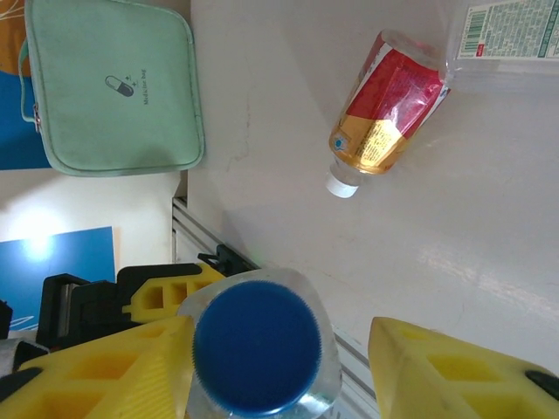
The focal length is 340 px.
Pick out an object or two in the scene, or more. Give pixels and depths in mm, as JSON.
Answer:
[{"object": "white printed label", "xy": [507, 35], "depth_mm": 171}, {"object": "red-labelled bottle", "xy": [389, 109], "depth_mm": 232}, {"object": "blue cap", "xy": [257, 345], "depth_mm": 78}]

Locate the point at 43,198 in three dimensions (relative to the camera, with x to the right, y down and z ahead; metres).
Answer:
(-0.404, -0.019, 0.586)

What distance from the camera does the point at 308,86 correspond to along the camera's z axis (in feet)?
1.217

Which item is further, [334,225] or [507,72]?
[334,225]

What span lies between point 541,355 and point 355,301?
0.524ft

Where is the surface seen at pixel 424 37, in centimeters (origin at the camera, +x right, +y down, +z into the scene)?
(11.3, -13.3, 26.3)

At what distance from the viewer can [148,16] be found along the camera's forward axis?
1.685 ft

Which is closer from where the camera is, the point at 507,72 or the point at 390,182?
the point at 507,72

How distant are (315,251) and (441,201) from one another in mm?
162

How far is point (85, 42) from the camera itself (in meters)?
0.466

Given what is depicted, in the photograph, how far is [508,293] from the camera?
23.9cm

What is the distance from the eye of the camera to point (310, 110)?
37.3cm

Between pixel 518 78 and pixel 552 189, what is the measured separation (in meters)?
0.081

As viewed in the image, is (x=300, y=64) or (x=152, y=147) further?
(x=152, y=147)

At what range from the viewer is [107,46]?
0.483 m

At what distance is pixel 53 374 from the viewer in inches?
2.43

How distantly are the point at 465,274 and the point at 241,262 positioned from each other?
328mm

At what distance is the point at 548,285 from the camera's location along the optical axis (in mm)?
219
